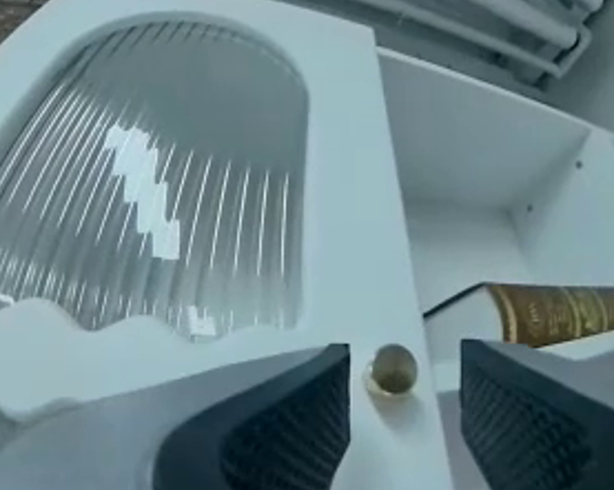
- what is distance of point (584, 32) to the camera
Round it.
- 28 inches
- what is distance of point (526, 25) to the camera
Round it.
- 29 inches
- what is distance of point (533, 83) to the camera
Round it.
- 43 inches
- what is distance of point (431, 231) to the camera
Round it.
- 20 inches
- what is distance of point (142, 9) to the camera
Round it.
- 9 inches
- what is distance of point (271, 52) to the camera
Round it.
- 10 inches
